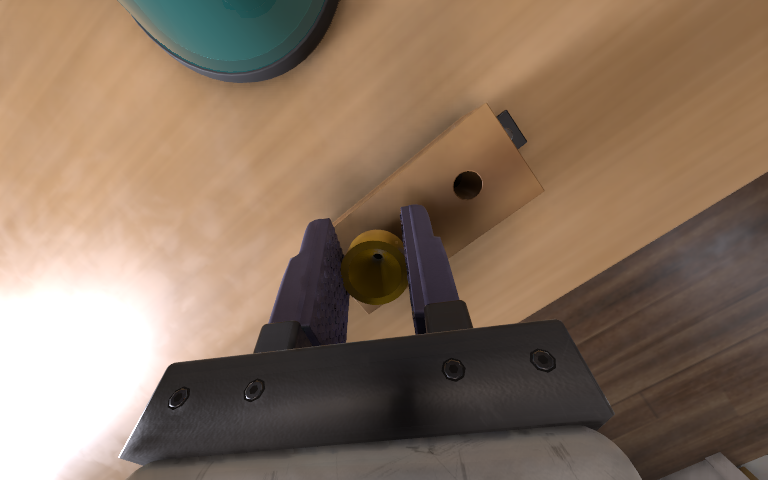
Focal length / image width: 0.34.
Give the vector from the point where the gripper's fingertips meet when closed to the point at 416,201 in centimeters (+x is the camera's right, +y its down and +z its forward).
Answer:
(2.1, -2.1, 0.8)

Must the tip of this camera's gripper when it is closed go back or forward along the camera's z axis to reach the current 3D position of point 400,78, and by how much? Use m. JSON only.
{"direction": "forward", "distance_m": 0.037}

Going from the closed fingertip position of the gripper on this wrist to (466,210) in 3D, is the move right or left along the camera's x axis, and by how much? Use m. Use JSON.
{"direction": "right", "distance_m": 0.045}

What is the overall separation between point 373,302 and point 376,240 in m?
0.029

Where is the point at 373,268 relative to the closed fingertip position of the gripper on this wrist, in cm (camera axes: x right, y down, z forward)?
(0.0, 1.2, 0.7)

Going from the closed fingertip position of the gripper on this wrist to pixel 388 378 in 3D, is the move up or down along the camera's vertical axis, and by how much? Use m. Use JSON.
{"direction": "down", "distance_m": 0.027}

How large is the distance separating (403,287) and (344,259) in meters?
0.028

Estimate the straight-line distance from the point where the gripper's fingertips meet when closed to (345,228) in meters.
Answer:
0.021

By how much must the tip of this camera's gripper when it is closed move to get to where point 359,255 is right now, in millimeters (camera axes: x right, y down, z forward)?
(-6, 5, -7)

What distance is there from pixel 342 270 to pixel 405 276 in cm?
2.7

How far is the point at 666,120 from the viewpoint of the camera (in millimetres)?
169

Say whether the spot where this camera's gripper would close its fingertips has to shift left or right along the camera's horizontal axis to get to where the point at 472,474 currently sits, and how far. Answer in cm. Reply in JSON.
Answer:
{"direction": "right", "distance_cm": 1.9}

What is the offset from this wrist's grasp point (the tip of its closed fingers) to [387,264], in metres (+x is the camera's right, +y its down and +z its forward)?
(0.007, 0.010, 0.004)

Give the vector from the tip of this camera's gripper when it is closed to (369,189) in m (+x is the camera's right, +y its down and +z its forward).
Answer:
(-0.005, -0.035, 0.057)

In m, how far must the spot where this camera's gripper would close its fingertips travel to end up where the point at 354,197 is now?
0.068

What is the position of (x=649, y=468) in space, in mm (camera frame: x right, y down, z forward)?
(1227, 1056, 1315)

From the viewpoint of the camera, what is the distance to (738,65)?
0.159 meters

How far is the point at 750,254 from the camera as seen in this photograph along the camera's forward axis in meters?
1.010

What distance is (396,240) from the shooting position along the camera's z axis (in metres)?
0.129

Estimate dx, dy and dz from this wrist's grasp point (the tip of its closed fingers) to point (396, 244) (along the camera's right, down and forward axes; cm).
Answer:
(1.0, 0.0, -0.8)
